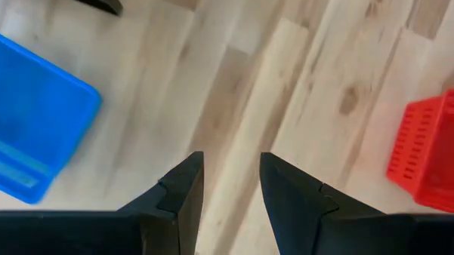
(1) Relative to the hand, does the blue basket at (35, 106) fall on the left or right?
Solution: Left, I think.
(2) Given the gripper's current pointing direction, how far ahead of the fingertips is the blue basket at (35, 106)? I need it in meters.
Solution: That'd be 0.148 meters.
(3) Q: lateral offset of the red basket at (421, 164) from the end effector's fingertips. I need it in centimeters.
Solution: Roughly 19.0 centimeters right for the red basket at (421, 164).
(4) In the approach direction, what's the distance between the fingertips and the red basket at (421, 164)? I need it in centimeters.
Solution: 11.0 centimeters or so.
